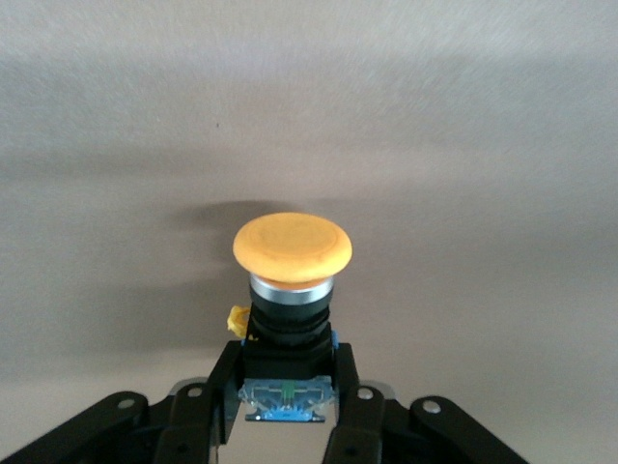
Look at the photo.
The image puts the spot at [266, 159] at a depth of 146 millimeters.
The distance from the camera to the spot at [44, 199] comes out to 144 millimeters.
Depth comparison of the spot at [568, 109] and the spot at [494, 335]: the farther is the spot at [494, 335].
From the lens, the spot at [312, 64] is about 134 millimeters away.
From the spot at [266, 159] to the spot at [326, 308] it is 62 millimeters.
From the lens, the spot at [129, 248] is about 156 millimeters away.
